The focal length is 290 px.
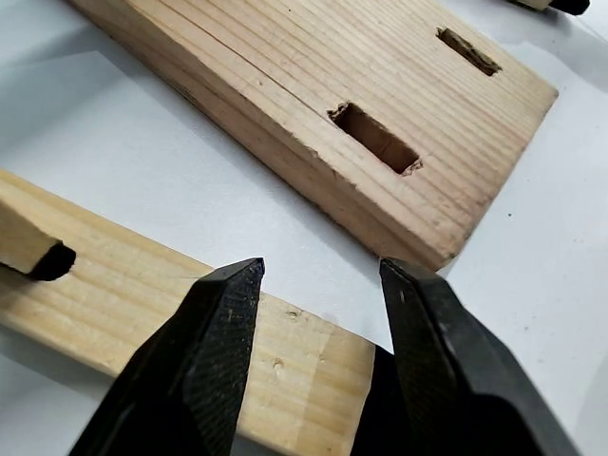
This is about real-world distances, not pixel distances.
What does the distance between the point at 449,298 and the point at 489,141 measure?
0.104 m

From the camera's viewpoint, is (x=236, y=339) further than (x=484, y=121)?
No

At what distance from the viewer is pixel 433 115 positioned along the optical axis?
13.3 cm

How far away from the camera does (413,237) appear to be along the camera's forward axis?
0.352 ft

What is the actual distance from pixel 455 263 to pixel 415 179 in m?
0.046

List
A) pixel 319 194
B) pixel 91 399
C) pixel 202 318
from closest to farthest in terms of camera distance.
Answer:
1. pixel 202 318
2. pixel 91 399
3. pixel 319 194

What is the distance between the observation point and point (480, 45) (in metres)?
0.164

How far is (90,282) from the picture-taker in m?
0.089

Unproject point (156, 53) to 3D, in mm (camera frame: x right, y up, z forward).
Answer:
(-71, 88, 131)

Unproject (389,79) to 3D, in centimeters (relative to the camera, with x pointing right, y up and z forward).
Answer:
(3.6, 7.9, 13.7)

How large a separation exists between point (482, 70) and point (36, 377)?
9.40 inches

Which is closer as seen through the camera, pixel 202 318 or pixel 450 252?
pixel 202 318

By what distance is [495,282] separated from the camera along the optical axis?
0.133 metres

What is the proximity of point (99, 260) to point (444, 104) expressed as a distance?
0.156 metres

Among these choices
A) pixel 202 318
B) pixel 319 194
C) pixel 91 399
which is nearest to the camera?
pixel 202 318

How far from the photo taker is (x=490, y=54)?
162 mm

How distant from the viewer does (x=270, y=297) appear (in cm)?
10.1

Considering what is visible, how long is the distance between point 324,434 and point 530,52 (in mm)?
285

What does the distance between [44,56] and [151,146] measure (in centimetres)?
7.4

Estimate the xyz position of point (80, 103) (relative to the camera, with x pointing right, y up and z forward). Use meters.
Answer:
(-0.104, 0.064, 0.128)

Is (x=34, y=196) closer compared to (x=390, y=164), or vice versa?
(x=34, y=196)

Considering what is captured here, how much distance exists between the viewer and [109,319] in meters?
0.086

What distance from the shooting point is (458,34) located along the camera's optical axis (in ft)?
0.537
